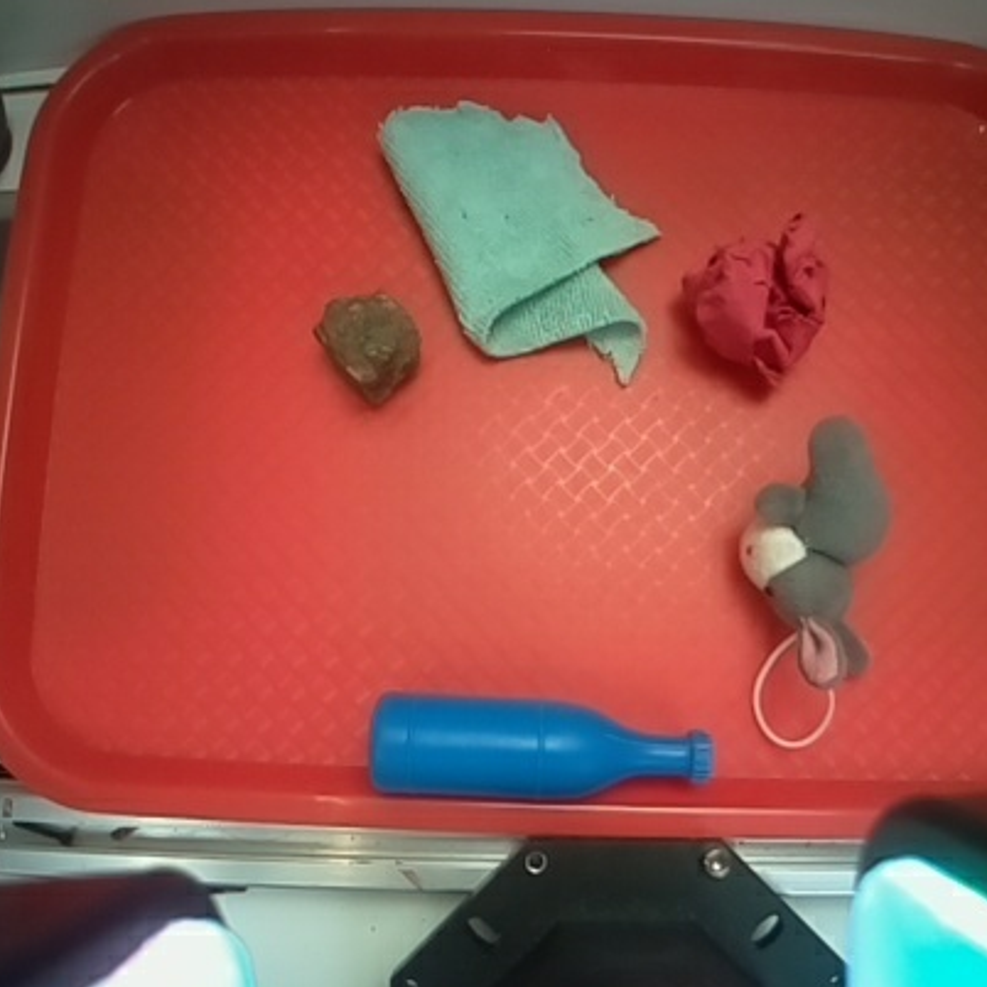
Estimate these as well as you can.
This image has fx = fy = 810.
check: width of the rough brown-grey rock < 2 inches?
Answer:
Yes
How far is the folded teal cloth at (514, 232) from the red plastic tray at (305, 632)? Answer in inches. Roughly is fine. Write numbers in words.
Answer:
Six inches
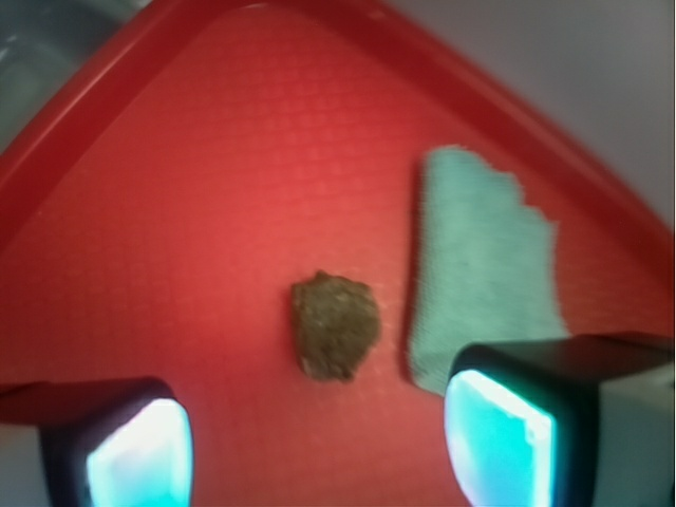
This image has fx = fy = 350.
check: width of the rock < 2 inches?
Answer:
Yes
